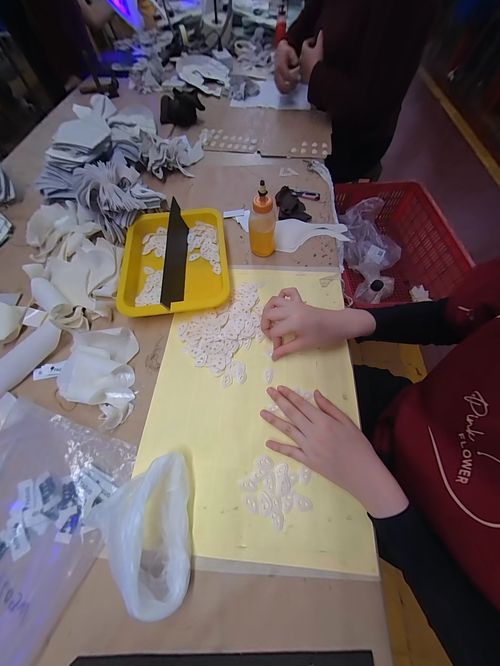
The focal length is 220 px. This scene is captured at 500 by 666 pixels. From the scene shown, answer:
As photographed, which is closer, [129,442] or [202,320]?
[129,442]

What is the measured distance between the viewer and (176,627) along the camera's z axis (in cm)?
23.7

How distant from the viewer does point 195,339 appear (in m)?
0.374

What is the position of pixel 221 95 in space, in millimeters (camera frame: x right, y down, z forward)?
(-116, -959, 878)

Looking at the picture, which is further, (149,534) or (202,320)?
(202,320)

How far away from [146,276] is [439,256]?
0.968 metres

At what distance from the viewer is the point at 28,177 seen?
0.594m

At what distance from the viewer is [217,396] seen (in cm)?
33.9

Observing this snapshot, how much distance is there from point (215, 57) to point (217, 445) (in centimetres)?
153.7

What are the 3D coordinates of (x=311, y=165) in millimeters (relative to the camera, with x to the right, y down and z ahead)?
(162, -440, 572)

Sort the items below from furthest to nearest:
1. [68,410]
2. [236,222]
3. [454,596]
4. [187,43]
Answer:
[187,43], [236,222], [68,410], [454,596]

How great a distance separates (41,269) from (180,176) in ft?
1.308

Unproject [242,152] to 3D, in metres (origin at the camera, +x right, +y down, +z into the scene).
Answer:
(-0.024, -0.577, 0.694)

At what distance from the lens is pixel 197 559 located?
261 mm

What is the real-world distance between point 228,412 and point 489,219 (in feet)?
7.462

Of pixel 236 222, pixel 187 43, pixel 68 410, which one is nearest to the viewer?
pixel 68 410

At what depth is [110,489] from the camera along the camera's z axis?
290mm

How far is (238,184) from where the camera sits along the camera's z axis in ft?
1.824

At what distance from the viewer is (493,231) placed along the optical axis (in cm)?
150.1

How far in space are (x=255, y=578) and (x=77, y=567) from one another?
0.691ft

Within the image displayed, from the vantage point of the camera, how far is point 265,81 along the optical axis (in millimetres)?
943

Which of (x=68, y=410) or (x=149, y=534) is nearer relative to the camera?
(x=149, y=534)

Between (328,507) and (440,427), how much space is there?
0.584 feet
